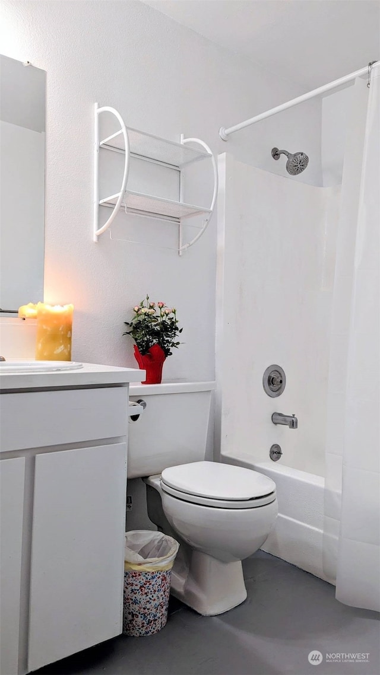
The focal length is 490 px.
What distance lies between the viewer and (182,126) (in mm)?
2232

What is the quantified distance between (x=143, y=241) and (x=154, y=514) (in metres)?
1.12

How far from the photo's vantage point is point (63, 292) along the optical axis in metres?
1.85

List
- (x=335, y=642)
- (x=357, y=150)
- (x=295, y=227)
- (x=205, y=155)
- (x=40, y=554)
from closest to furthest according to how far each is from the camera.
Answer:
(x=40, y=554), (x=335, y=642), (x=357, y=150), (x=205, y=155), (x=295, y=227)

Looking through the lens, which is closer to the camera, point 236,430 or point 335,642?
point 335,642

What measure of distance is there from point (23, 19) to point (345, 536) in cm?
211

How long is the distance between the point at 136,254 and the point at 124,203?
8.7 inches

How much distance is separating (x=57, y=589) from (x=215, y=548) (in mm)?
509

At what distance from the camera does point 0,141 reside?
168 cm

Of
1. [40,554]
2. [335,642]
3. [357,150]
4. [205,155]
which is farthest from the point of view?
[205,155]

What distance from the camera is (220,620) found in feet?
5.26

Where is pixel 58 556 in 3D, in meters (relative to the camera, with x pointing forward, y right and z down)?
(1.26, -0.34, 0.56)

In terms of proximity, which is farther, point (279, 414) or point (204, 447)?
point (279, 414)

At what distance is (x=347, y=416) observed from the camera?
172 cm

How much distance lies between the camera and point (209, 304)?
2348 millimetres

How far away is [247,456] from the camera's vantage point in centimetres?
222

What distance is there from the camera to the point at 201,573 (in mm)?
1663

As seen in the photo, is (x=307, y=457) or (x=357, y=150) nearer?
(x=357, y=150)

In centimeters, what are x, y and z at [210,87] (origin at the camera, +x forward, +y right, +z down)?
(234, 10, -118)

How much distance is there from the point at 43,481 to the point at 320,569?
119 cm

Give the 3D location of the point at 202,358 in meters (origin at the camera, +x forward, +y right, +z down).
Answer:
(2.32, 0.06, 0.10)

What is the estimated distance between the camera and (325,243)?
2.67 m

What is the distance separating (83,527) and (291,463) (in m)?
1.42
